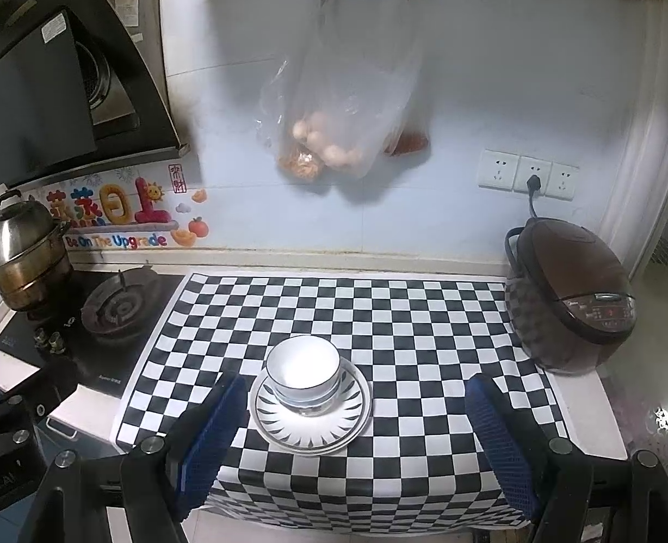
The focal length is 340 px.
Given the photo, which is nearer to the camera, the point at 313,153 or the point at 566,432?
the point at 566,432

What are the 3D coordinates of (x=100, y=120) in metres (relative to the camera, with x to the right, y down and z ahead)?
(-0.548, -0.355, 0.582)

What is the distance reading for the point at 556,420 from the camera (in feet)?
1.550

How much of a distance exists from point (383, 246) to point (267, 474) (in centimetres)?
57.8

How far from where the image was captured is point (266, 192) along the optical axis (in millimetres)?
760

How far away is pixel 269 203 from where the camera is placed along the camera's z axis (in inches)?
30.65

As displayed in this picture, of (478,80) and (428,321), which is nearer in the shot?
(478,80)

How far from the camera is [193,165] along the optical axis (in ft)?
2.395

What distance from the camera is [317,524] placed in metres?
0.568

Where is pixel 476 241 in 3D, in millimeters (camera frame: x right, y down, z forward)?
(351, -77, 775)

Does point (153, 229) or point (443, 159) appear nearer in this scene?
point (443, 159)

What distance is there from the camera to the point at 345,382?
55.3 centimetres

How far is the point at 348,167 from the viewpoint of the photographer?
0.620 m

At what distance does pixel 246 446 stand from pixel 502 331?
0.570 metres

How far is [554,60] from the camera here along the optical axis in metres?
0.471

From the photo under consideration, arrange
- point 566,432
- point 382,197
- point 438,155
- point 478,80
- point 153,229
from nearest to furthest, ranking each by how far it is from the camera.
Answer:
point 566,432
point 478,80
point 438,155
point 382,197
point 153,229

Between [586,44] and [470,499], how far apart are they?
0.903 meters

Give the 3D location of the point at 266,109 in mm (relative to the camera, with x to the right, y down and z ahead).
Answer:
(-122, -286, 537)

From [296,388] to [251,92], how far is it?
1.875ft

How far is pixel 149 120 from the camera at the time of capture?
56.1 cm

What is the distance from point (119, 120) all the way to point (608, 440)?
1199 mm

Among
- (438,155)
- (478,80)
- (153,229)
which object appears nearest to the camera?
(478,80)

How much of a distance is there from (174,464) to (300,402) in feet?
1.314
